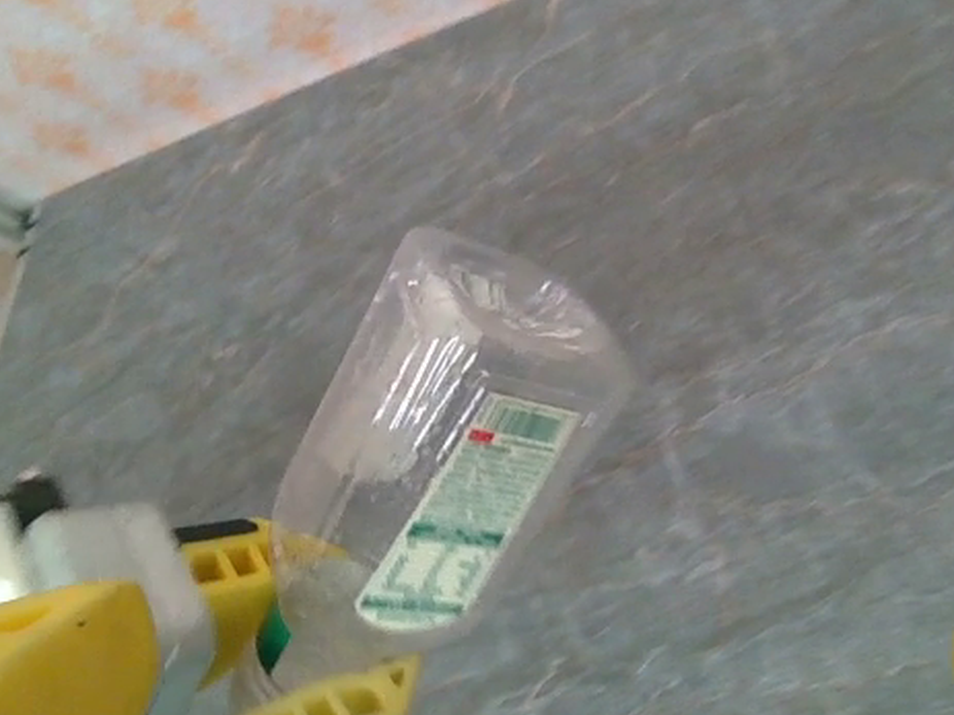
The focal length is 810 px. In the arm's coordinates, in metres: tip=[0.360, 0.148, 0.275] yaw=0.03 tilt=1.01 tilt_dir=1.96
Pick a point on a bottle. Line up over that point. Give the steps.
Bottle: pixel (483, 382)
Going straight down, the gripper lands at: (891, 681)
Error right in the image ≈ -0.046 m
Error up in the image ≈ 0.056 m
Image right, in the arm's axes = (cos(yaw), sin(yaw)) = (cos(0.03), sin(0.03)) = (1.000, 0.030)
Image up, in the arm's axes = (-sin(yaw), cos(yaw)) = (-0.030, 1.000)
Move = error right * image right + error up * image up = -0.046 * (1.000, 0.030) + 0.056 * (-0.030, 1.000) = (-0.048, 0.055) m
Goal = tip + move = (0.360, 0.148) + (-0.048, 0.055) = (0.312, 0.203) m
Distance to move = sqrt((-0.048)^2 + 0.055^2) = 0.073 m
Already lined up (within 0.02 m)? 0.073 >= 0.02, so no
